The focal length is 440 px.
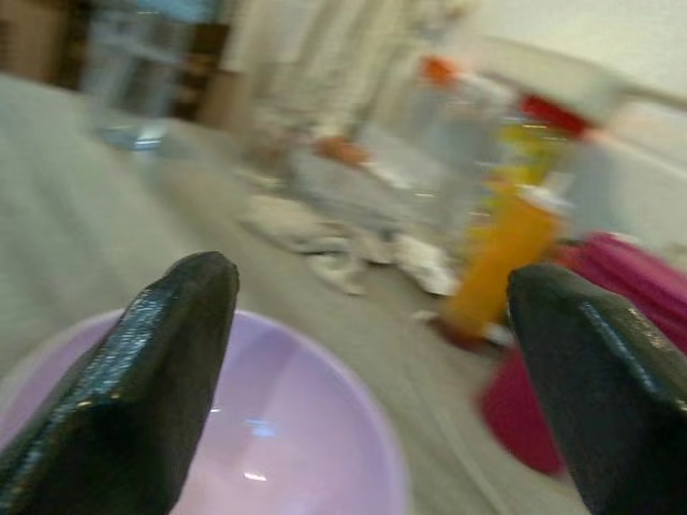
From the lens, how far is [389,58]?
33.66 inches

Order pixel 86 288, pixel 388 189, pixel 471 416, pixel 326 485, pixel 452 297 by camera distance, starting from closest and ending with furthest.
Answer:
pixel 326 485 < pixel 86 288 < pixel 471 416 < pixel 452 297 < pixel 388 189

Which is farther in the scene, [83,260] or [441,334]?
[441,334]

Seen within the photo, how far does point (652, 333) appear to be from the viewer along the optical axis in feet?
0.214

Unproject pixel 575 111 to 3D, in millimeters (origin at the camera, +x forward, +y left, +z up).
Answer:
(518, -279, 168)

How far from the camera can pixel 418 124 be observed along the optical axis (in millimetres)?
767

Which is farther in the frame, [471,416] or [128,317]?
[471,416]

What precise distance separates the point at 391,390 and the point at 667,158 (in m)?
0.480

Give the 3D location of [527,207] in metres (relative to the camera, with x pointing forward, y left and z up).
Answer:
(0.375, -0.160, 0.037)

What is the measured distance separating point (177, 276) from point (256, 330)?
0.476 feet

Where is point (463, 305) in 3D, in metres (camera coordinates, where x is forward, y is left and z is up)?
(0.413, -0.114, -0.052)

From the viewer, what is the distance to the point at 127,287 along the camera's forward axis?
0.295 meters

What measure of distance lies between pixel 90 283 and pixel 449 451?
10.40 inches

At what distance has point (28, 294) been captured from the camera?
252mm

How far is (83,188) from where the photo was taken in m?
0.379

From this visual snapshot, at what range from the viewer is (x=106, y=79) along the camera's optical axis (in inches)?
17.83

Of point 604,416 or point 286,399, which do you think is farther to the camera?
point 286,399

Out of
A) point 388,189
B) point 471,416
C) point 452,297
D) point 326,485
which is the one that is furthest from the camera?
point 388,189

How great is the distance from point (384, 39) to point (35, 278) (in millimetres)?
771

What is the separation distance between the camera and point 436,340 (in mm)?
416

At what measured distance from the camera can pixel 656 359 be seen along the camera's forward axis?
0.061 meters

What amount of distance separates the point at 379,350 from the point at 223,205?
235 millimetres

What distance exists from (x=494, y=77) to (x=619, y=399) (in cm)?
66.5
